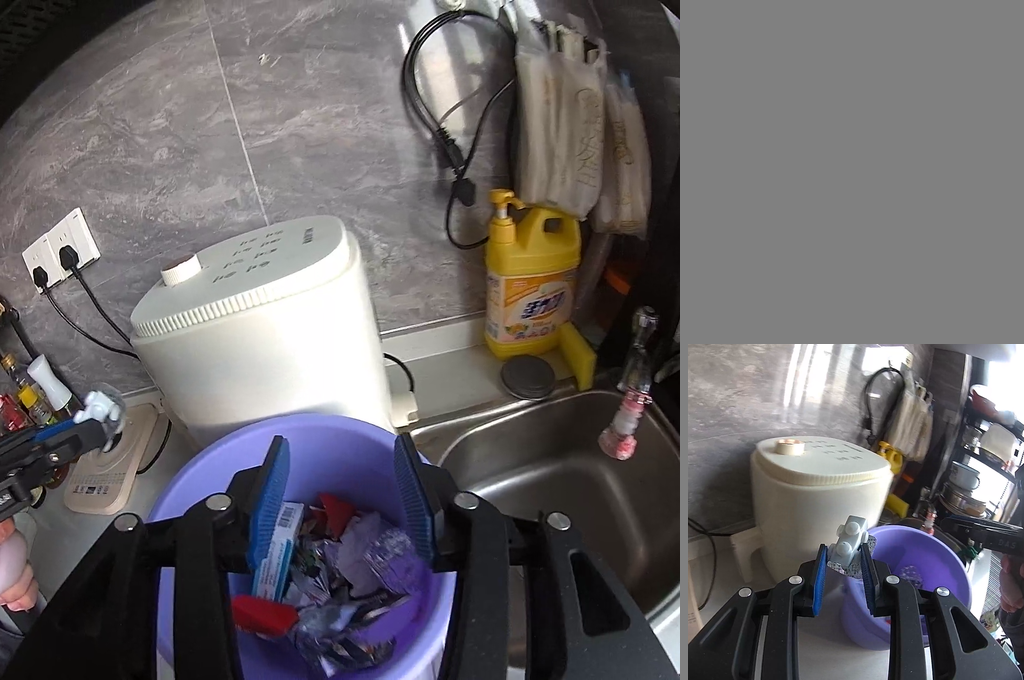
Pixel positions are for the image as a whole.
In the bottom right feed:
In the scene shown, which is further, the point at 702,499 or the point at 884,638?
the point at 702,499

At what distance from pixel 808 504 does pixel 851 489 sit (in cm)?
4.9

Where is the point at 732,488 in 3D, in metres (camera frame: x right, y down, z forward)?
(-0.256, -0.047, 0.280)

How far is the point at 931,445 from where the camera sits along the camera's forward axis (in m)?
0.62

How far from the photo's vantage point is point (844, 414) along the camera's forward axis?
0.39 m

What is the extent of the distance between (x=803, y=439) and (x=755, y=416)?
11.1 centimetres

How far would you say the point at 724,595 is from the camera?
225 mm

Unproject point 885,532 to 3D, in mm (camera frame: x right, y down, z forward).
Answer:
(47, 33, 265)

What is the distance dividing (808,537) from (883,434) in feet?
1.52

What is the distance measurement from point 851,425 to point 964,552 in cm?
57.5

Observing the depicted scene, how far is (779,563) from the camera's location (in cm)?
23.2

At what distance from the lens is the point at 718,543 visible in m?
0.29

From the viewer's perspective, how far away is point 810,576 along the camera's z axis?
0.275 ft

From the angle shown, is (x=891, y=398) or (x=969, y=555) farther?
(x=969, y=555)

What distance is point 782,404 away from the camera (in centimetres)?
26.2

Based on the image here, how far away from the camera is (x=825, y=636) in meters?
0.23
